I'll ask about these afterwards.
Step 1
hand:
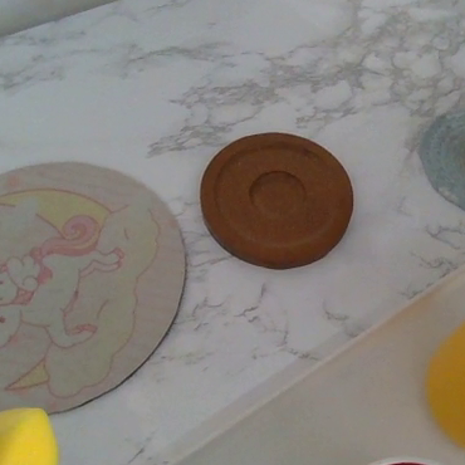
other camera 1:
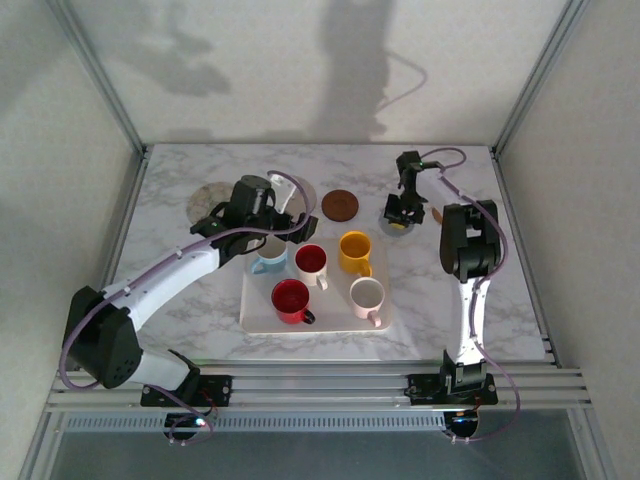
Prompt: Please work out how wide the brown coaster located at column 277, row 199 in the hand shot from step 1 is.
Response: The brown coaster located at column 277, row 199 in the hand shot from step 1 is roughly 0.108 metres across.

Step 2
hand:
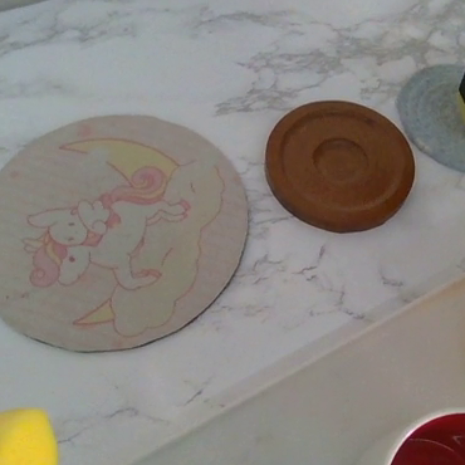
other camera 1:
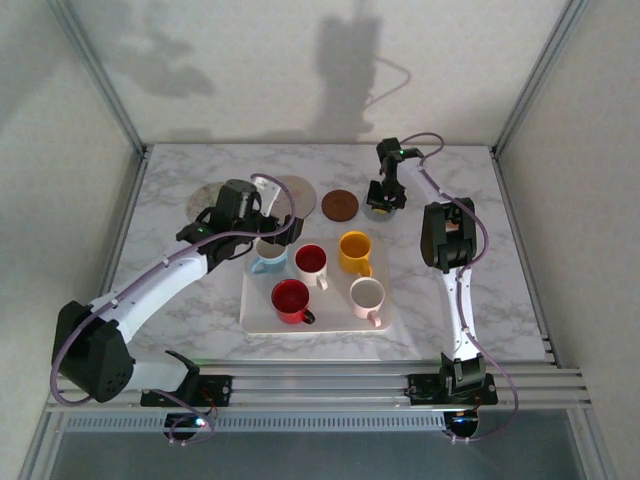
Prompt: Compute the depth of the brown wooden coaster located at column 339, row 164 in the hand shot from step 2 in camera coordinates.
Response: In camera coordinates, the brown wooden coaster located at column 339, row 164 in the hand shot from step 2 has a depth of 0.358 metres.

